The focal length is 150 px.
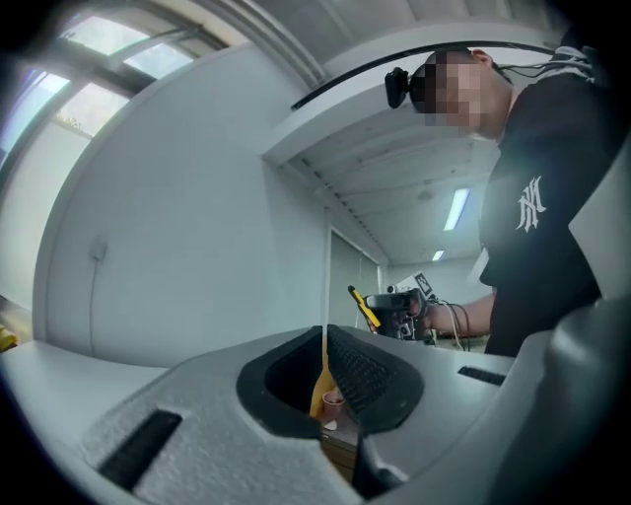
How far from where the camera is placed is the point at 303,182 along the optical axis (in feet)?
5.46

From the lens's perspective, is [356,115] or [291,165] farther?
[291,165]

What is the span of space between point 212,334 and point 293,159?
1739 mm

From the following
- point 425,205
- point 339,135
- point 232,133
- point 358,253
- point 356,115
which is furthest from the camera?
point 358,253

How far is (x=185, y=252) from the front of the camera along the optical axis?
732 mm

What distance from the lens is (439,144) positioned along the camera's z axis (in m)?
1.10

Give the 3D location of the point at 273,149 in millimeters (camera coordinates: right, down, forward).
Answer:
(-392, -927, 1157)

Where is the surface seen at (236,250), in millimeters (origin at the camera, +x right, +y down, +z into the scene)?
(-594, -15, 1013)

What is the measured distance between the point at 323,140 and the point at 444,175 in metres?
1.59

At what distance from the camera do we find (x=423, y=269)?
4.74 meters

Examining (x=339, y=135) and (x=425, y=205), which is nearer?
(x=339, y=135)

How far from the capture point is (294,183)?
158.8cm

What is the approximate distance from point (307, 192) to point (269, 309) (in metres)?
1.39

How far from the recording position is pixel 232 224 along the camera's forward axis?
1001 millimetres

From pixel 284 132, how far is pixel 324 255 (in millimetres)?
1461

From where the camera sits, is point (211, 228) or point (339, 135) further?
point (339, 135)

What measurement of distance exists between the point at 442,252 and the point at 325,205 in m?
4.00

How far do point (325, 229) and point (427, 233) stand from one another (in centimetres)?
264.2

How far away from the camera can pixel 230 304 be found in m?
0.93

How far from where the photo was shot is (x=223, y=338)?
83.9cm

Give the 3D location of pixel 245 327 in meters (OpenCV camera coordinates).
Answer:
(-0.542, 0.572, 0.985)

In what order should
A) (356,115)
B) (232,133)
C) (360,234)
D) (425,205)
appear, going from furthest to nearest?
(360,234) → (425,205) → (232,133) → (356,115)

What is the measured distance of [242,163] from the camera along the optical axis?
42.14 inches
